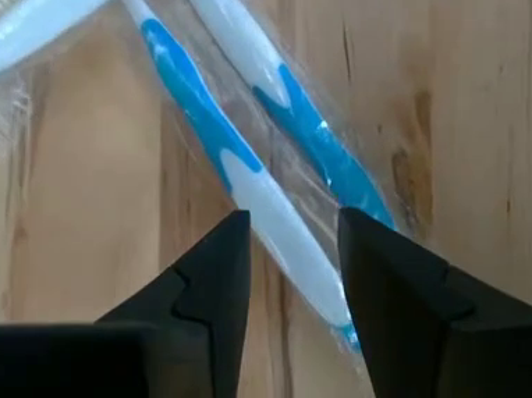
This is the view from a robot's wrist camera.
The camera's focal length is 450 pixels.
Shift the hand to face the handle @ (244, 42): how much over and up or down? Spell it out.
left by two centimetres / up by four centimetres

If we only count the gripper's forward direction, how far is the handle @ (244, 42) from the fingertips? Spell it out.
five centimetres

